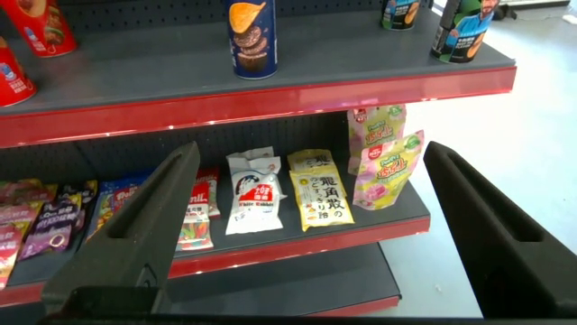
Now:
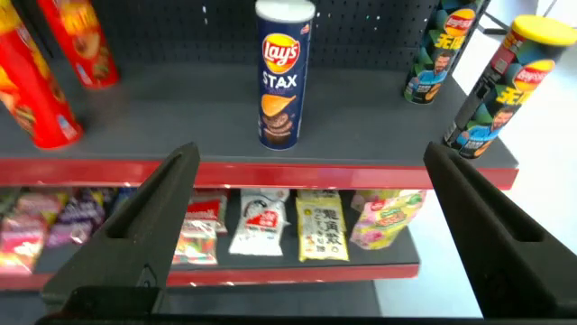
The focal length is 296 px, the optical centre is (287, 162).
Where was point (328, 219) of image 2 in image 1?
[326, 186]
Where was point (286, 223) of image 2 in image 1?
[282, 196]
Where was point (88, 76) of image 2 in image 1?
[40, 40]
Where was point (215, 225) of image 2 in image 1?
[207, 208]
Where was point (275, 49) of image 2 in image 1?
out of view
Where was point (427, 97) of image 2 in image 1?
[407, 21]
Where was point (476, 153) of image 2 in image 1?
[469, 55]
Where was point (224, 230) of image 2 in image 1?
[217, 213]
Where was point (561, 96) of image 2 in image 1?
[532, 59]
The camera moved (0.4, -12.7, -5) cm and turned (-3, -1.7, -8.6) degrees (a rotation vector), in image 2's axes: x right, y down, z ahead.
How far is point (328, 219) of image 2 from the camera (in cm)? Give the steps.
Same point in image 1: (326, 186)
Lens distortion: small
Corrected for the turn = (326, 186) rotated by (3, 1.7, 8.6) degrees = (332, 177)
Disparity in y = 177 - 219 = -42 px
Pixels from centre = 177 - 162 = 15 px
Depth = (focal length * move down - pixels from centre * move ahead) / disparity = (296 * (-12.7) - 15 * (-5)) / (-42) = (-3759.2 - (-75)) / (-42) = -3684.2 / (-42) = 87.7 cm
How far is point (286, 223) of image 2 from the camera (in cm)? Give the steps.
Same point in image 1: (282, 196)
Lens distortion: small
Corrected for the turn = (282, 196) rotated by (3, 1.7, 8.6) degrees = (287, 180)
Disparity in y = 180 - 223 = -43 px
Pixels from centre = 180 - 162 = 18 px
Depth = (focal length * move down - pixels from centre * move ahead) / disparity = (296 * (-12.7) - 18 * (-5)) / (-43) = (-3759.2 - (-90)) / (-43) = -3669.2 / (-43) = 85.3 cm
